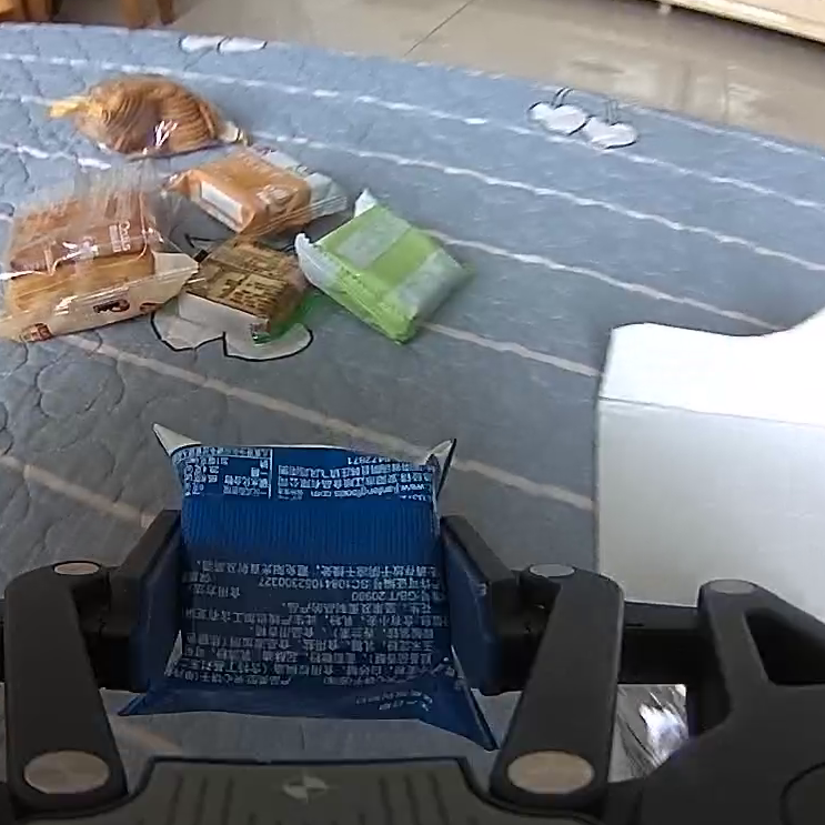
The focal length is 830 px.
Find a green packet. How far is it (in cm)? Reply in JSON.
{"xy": [383, 262], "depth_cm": 30.9}
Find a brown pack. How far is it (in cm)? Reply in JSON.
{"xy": [248, 280], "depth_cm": 31.5}
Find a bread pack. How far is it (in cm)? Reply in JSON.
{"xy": [84, 262], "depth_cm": 31.4}
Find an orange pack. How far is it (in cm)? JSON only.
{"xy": [248, 191], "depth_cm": 33.3}
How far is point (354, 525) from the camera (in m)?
0.122
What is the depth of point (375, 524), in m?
0.122
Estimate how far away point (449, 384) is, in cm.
28.2
